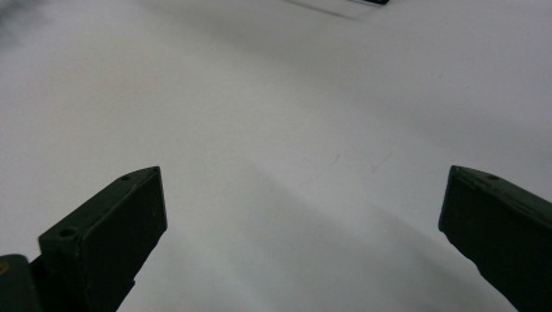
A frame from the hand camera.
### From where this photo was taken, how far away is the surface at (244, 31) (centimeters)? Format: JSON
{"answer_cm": 22.7}

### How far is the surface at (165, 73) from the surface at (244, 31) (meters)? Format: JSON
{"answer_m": 0.070}

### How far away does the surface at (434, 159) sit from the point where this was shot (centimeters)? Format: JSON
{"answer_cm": 13.5}

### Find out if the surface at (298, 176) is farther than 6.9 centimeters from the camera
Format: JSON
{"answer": true}

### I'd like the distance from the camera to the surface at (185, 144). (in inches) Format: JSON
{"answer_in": 6.7}

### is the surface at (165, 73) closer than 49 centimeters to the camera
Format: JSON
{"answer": true}

